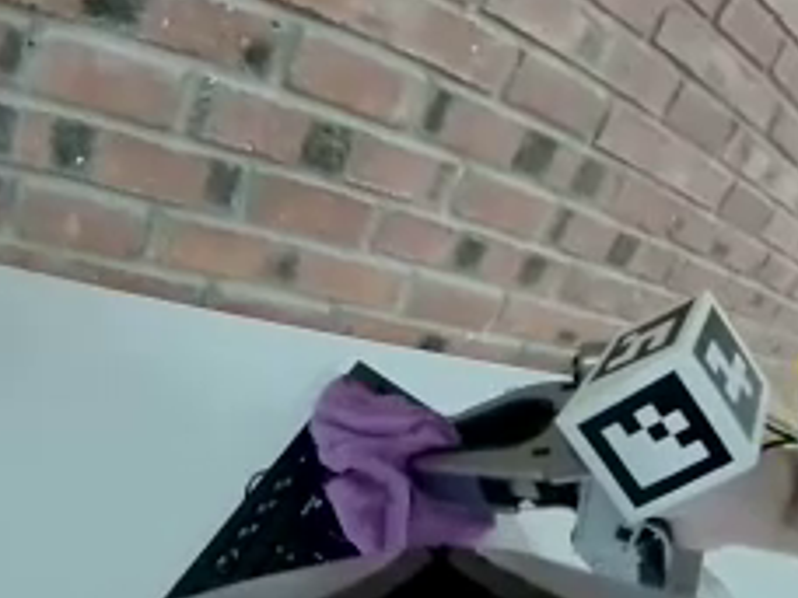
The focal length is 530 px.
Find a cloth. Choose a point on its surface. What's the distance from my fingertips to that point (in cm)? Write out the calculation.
Where the fingertips would meet: at (476, 534), depth ≈ 11.0 cm
Cloth: at (365, 438), depth ≈ 32.0 cm
Ahead = object depth − fingertip depth = 32.0 − 11.0 = 21.0 cm
Right of the fingertips ≈ -5.4 cm
Down from the fingertips ≈ 3.8 cm
Straight-line distance = √(ahead² + right² + down²) = √(21.0² + (-5.4)² + 3.8²) = 22.0 cm
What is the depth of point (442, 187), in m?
0.49
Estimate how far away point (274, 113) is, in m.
0.40
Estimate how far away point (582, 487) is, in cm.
24.8
